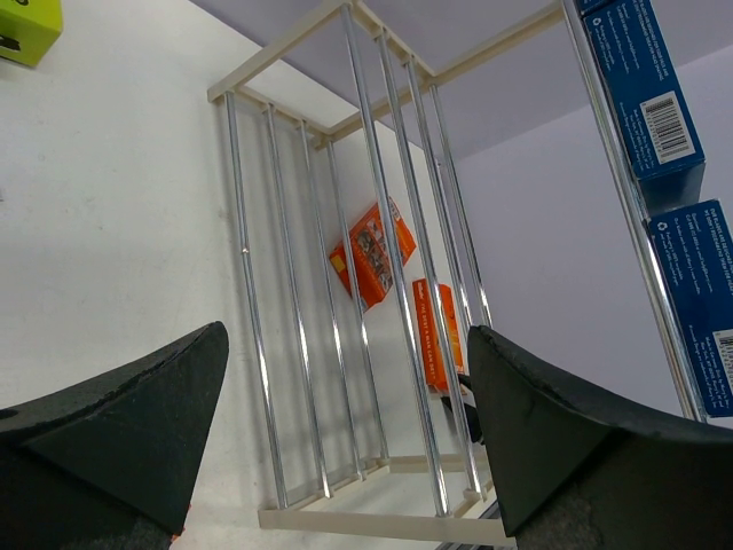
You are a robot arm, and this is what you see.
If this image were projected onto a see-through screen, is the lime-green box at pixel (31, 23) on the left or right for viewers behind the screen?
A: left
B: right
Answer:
B
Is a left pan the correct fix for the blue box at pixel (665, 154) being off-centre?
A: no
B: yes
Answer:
A
